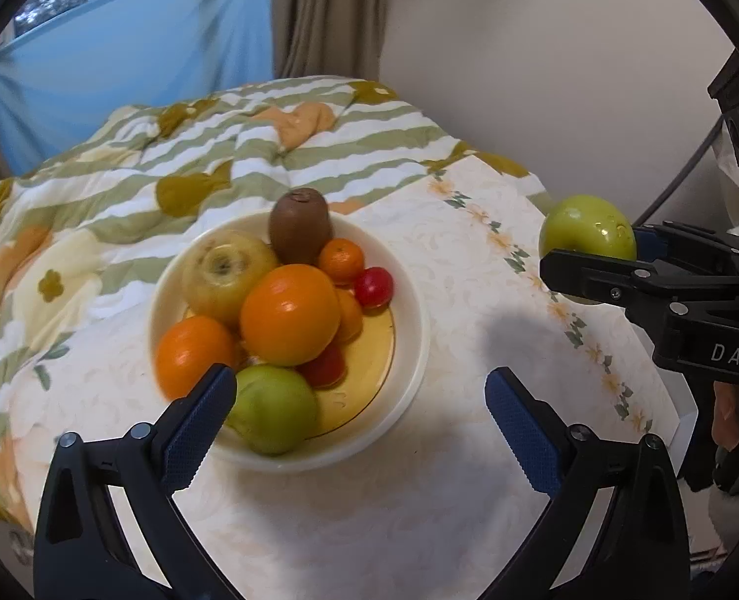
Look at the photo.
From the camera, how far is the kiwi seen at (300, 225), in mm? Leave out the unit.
201
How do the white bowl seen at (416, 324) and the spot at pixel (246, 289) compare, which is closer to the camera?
spot at pixel (246, 289)
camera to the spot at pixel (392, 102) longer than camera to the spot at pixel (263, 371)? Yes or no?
yes
